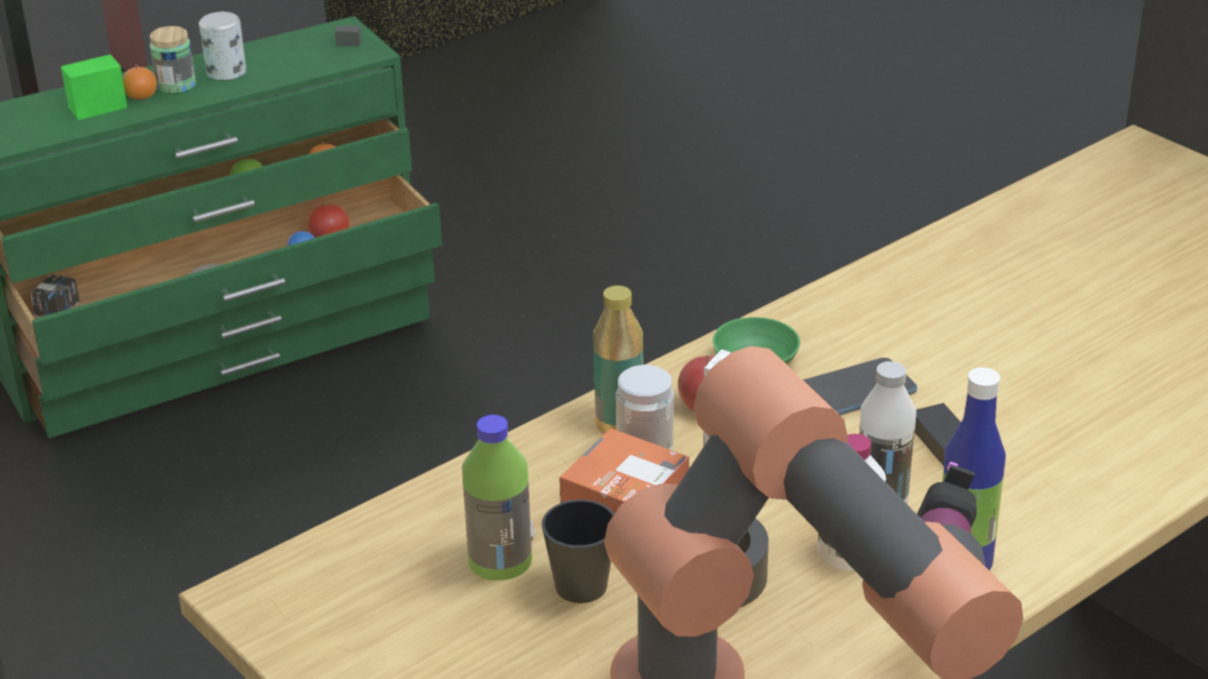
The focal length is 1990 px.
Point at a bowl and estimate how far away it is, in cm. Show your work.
Position in the image: (758, 337)
Edge pixels: (716, 331), (799, 345)
Size in the image = √((799 − 716)² + (345 − 331)²) = 84 px
Actual size ≈ 10.1 cm
Distance = focal length × actual size / size in the image = 1990 × 10.1 / 84 = 239.3 cm
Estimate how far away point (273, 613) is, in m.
2.006
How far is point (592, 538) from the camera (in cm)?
203.2
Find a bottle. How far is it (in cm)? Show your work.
Position in the image: (496, 504)
Edge pixels: (463, 500), (528, 495)
Size in the image = √((528 − 463)² + (500 − 495)²) = 65 px
Actual size ≈ 6.5 cm
Distance = focal length × actual size / size in the image = 1990 × 6.5 / 65 = 199.0 cm
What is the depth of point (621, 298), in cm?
216.1
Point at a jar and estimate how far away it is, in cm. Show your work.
Position in the image: (645, 405)
Edge pixels: (645, 365), (645, 439)
Size in the image = 439 − 365 = 74 px
Actual size ≈ 8.1 cm
Distance = focal length × actual size / size in the image = 1990 × 8.1 / 74 = 217.8 cm
